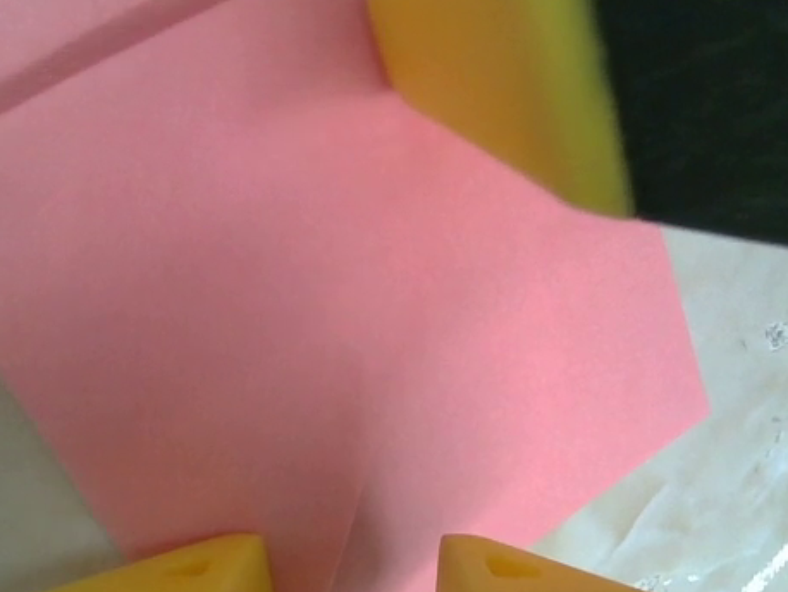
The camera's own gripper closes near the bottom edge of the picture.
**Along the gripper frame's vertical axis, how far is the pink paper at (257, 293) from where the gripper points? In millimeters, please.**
up 36

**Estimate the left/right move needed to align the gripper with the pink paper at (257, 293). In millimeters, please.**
left 12

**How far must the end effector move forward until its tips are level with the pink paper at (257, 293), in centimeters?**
1.1

